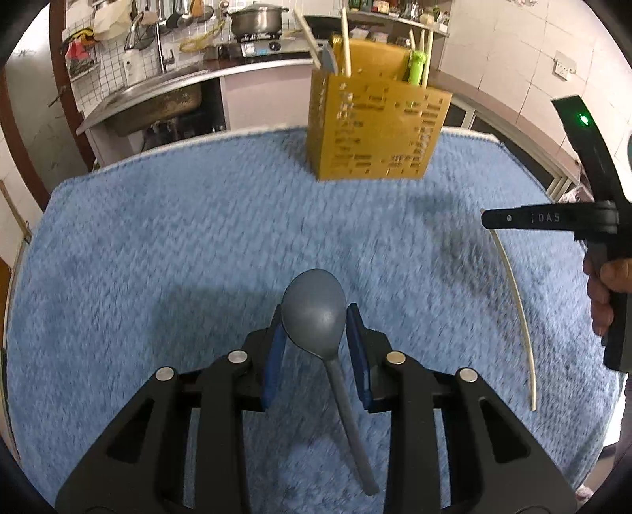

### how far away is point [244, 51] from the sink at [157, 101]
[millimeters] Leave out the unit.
403

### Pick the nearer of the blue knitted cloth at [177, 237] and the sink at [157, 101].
blue knitted cloth

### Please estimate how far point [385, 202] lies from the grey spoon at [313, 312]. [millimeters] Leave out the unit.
199

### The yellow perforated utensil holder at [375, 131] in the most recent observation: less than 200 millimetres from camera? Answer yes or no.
No

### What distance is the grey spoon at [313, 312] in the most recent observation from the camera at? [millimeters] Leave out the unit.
108

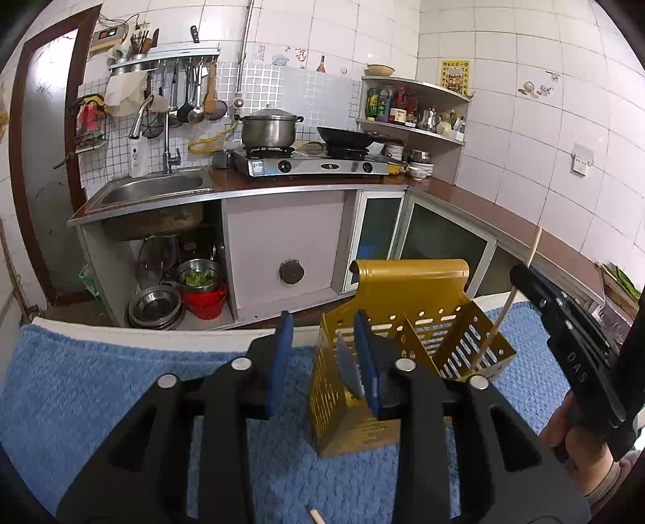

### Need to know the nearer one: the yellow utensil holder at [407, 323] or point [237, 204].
yellow utensil holder at [407, 323]

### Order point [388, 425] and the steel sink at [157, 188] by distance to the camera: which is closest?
point [388, 425]

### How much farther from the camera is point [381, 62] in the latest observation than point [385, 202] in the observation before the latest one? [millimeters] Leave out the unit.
1089

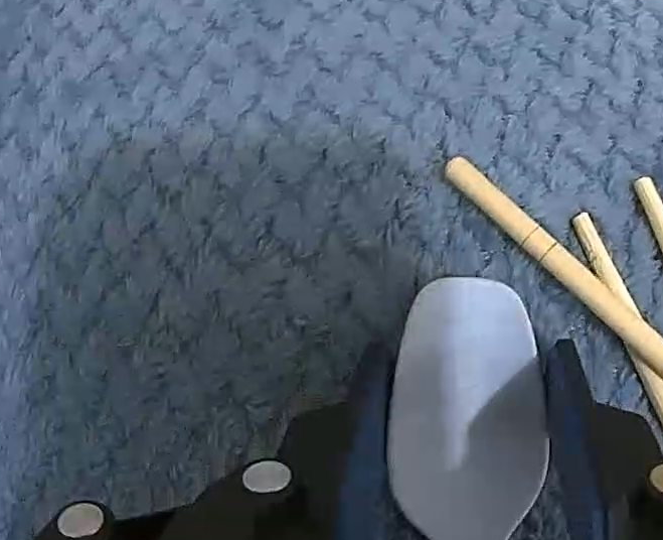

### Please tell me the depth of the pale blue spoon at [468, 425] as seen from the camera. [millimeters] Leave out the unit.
121

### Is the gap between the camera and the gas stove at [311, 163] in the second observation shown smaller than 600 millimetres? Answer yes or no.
No

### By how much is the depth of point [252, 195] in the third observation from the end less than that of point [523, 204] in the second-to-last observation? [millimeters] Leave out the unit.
847

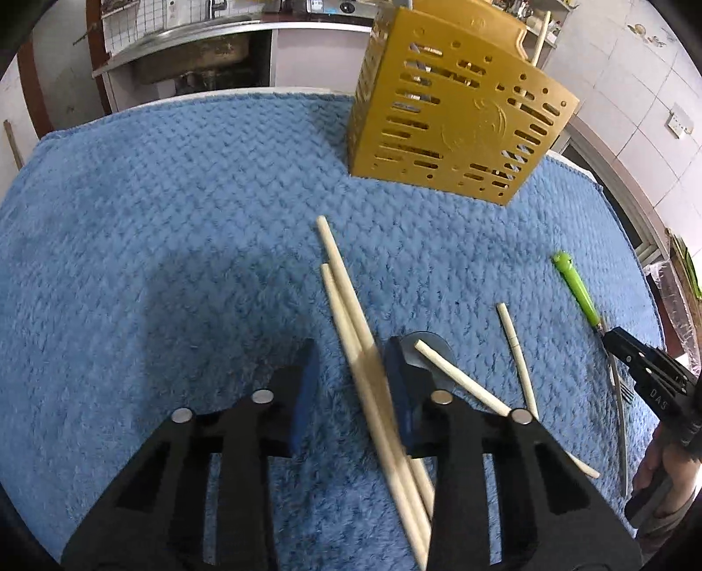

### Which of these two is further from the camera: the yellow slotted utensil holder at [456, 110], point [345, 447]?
yellow slotted utensil holder at [456, 110]

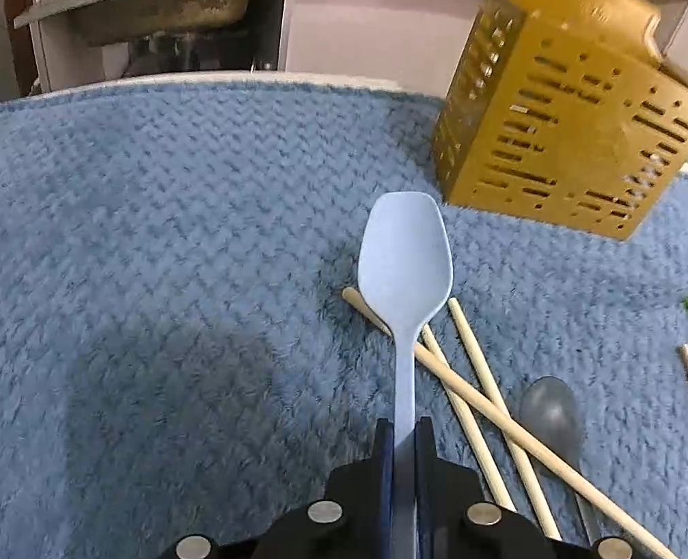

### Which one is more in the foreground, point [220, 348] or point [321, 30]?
point [220, 348]

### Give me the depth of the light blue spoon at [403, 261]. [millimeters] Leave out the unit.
160

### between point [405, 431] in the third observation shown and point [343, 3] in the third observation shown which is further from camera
point [343, 3] in the third observation shown

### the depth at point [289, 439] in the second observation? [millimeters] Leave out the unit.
192

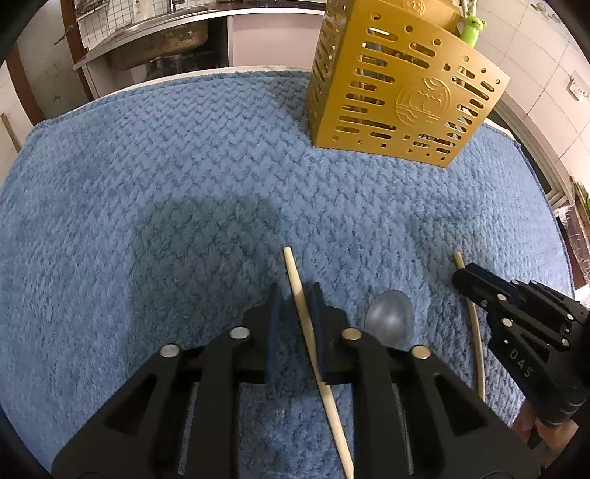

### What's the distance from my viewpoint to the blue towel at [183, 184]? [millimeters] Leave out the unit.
149

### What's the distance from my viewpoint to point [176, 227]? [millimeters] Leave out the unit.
134

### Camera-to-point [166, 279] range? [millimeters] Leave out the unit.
120

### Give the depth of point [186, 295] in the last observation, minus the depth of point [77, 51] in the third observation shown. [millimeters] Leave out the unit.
-57

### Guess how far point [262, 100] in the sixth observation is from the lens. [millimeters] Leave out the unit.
201

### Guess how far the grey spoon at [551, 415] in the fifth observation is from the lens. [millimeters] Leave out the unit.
163

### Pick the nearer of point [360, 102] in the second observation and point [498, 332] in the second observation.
point [498, 332] in the second observation

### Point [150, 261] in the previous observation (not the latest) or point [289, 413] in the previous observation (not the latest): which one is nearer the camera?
point [289, 413] in the previous observation (not the latest)

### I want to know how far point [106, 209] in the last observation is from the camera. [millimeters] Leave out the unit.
132

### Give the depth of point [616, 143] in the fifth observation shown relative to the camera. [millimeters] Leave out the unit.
206

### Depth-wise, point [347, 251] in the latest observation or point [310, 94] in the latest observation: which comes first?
point [347, 251] in the latest observation

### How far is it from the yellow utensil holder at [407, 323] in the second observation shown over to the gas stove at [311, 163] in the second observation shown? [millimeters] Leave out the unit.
911

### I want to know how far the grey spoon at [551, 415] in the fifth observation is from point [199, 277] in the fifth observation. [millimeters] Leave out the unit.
176

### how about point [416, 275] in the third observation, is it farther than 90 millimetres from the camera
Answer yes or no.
Yes

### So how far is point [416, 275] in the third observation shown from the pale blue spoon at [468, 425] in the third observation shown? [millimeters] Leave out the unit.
36

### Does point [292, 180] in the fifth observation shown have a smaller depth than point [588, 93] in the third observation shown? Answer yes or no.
No

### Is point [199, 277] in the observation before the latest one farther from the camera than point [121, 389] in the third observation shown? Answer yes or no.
Yes

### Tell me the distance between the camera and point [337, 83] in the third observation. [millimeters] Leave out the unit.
161

